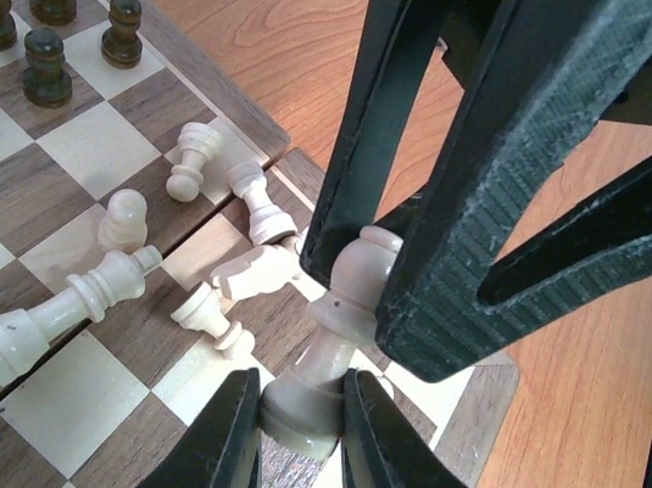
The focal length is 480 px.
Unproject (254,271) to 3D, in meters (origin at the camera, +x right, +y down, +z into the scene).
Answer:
(-0.024, 0.009, 0.158)

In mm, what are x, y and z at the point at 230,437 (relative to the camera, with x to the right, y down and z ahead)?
(-13, 27, 66)

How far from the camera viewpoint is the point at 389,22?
8.6 centimetres

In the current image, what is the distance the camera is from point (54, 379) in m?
0.133

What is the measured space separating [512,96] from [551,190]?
29.5 centimetres

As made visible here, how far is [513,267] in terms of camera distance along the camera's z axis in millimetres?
78

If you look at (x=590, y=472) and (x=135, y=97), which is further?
(x=590, y=472)

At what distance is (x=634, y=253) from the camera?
0.072 m

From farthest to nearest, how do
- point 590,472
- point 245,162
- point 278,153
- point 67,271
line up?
point 590,472, point 278,153, point 245,162, point 67,271

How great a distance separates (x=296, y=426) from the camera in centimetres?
8.2

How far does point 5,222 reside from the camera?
141 mm

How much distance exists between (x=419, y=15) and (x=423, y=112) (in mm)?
216

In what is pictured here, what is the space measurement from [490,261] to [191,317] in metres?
0.102

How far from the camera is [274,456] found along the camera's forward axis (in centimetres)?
15.4

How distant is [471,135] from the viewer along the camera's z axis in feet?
0.205

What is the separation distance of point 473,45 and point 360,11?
23.2 centimetres

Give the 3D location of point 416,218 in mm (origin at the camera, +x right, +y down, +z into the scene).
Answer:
(13, -4, 69)

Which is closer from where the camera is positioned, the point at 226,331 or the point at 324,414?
the point at 324,414

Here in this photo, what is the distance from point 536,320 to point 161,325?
0.381 feet

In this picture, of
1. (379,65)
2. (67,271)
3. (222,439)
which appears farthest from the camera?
(67,271)

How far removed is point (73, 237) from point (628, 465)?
0.291 meters

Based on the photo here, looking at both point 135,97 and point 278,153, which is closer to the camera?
point 135,97

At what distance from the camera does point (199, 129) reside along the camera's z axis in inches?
6.62
